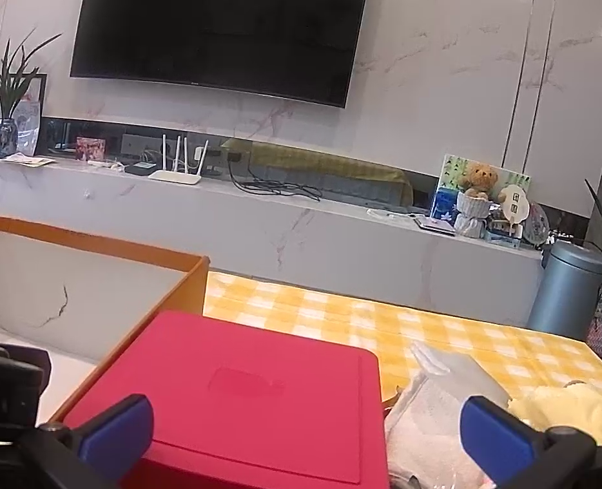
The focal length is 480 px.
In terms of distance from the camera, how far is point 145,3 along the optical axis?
181.3 cm

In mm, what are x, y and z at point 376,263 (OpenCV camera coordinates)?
(284, 72, 1826)

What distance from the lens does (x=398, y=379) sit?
17.91 inches

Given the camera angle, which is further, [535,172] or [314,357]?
[535,172]

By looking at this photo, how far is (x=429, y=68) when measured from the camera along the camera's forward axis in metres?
1.871

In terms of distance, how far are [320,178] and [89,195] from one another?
973mm

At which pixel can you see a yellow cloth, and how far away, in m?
(574, 411), 0.265 m

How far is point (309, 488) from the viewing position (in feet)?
0.484

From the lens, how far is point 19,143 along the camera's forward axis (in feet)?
6.762

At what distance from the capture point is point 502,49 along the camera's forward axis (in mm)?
1812

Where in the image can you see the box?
(181, 276)

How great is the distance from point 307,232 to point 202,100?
75.4 centimetres

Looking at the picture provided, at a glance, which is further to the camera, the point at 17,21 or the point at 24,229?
the point at 17,21

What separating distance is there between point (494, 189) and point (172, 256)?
5.904ft

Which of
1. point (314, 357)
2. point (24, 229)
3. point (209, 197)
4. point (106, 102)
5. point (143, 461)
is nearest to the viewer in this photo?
point (143, 461)

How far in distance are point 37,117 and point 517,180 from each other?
2235 millimetres

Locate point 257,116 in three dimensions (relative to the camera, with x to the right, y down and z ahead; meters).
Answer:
(-0.184, -0.540, 1.997)

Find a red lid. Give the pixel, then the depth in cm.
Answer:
(252, 398), 19.2 cm

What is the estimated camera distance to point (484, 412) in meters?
0.117

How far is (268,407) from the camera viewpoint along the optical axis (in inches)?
7.38
